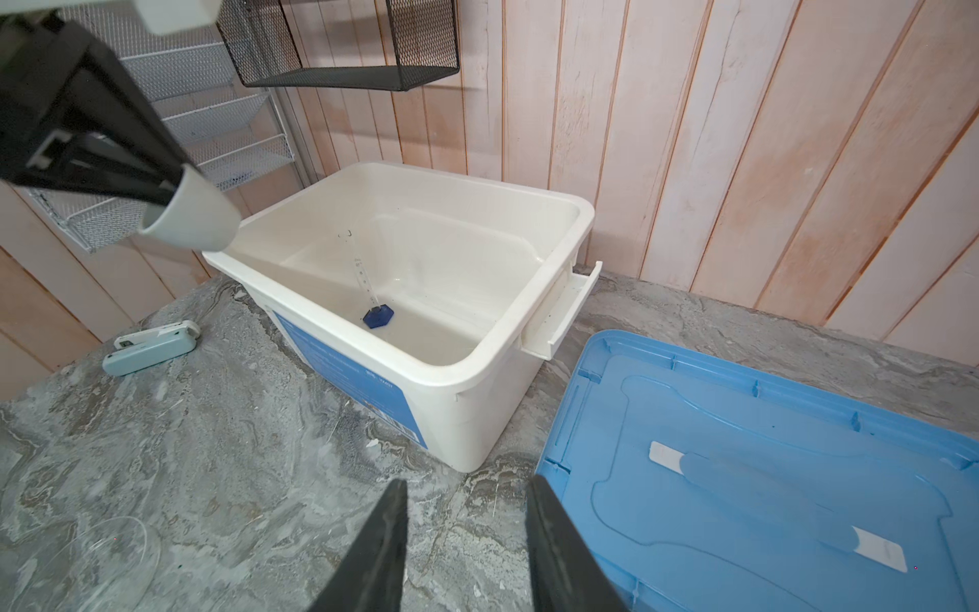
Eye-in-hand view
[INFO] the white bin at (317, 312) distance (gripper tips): 19 centimeters
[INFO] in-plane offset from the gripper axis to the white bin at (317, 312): 10 centimeters left, 3 centimeters down
